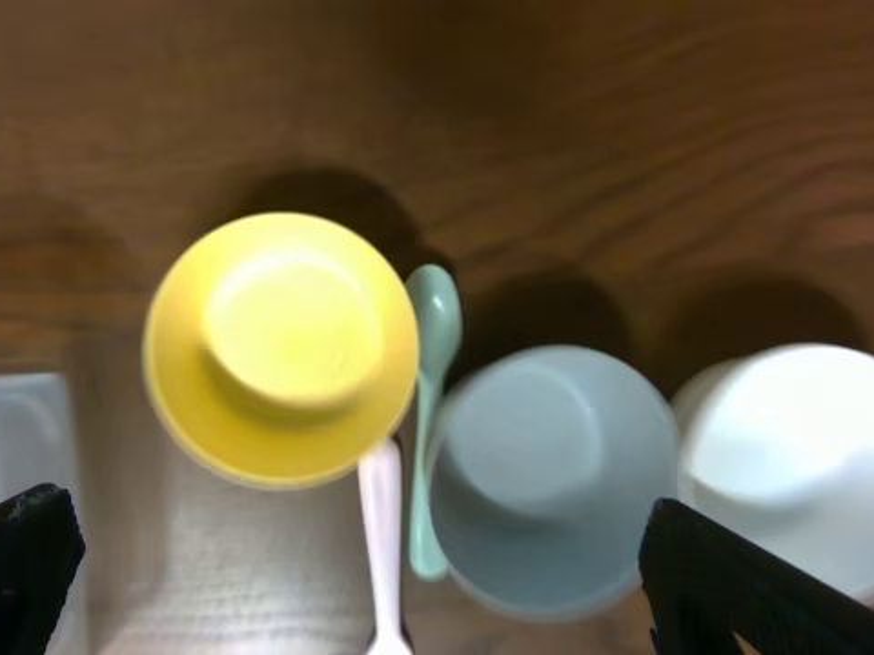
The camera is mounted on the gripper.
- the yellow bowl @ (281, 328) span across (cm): 12
